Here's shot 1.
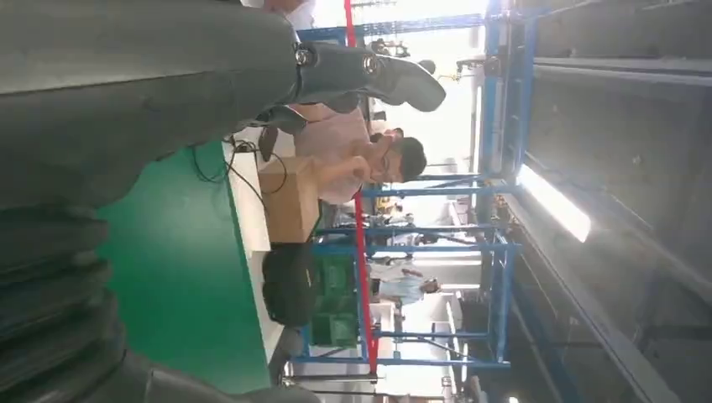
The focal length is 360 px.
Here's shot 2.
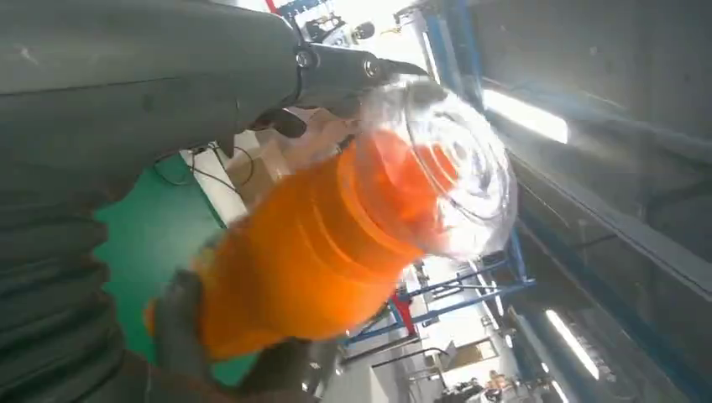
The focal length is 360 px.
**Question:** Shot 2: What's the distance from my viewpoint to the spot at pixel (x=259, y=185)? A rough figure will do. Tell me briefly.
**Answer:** 3 ft, roughly.

